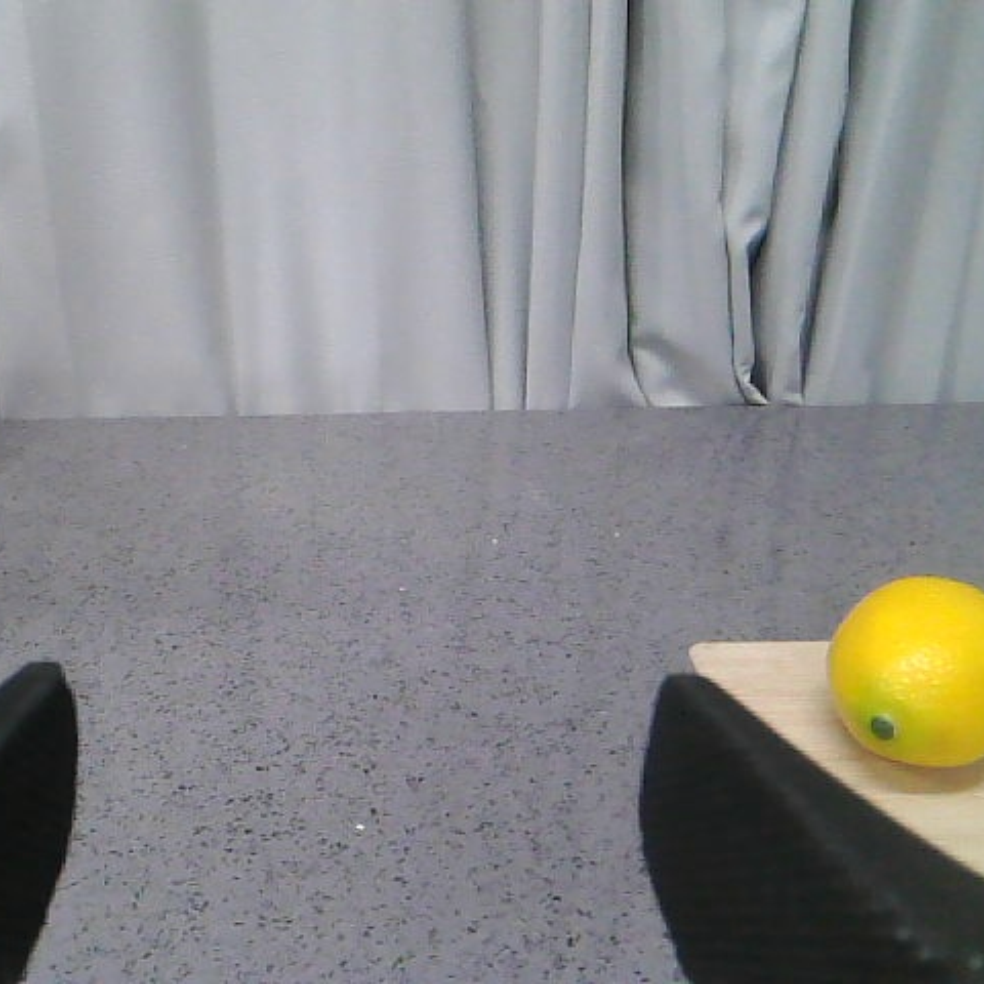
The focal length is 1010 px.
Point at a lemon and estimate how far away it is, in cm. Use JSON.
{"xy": [925, 657], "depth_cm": 35.7}
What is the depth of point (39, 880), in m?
0.097
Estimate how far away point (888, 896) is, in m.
0.073
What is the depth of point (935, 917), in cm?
7.0
